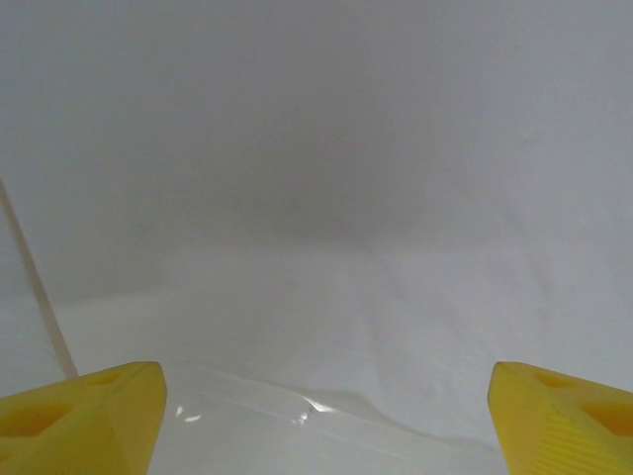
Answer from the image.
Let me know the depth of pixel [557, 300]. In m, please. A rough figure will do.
Its depth is about 0.14 m.

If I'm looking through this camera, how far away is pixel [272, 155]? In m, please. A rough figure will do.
0.11 m from the camera.

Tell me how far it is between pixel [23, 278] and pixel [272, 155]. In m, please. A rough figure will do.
Around 0.08 m.

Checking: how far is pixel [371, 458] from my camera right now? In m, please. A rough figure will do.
Estimated at 0.15 m.

